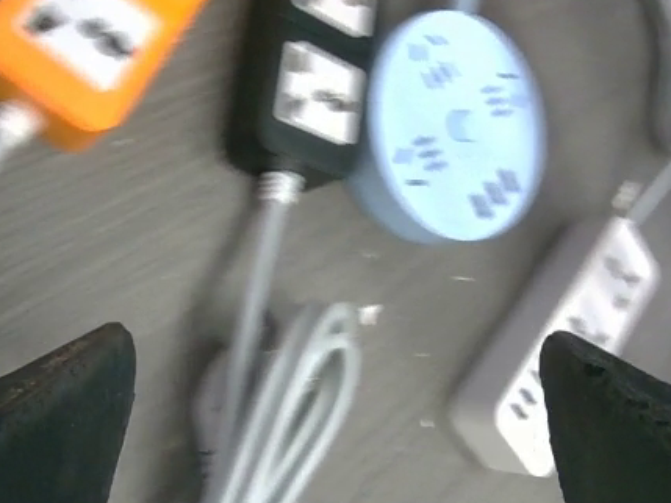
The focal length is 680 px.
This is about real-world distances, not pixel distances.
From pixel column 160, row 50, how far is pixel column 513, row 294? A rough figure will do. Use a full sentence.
Pixel column 160, row 50 and pixel column 513, row 294 are 0.23 meters apart.
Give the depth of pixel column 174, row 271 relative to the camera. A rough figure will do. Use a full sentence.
Looking through the camera, pixel column 174, row 271 is about 0.26 meters away.
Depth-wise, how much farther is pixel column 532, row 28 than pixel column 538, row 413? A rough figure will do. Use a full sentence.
In this image, pixel column 532, row 28 is behind pixel column 538, row 413 by roughly 0.08 meters.
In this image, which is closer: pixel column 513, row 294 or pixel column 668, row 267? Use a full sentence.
Of pixel column 668, row 267 and pixel column 513, row 294, the one nearer the lens is pixel column 513, row 294.
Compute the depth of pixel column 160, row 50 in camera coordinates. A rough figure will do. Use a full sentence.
From where the picture was taken, pixel column 160, row 50 is about 0.23 meters away.
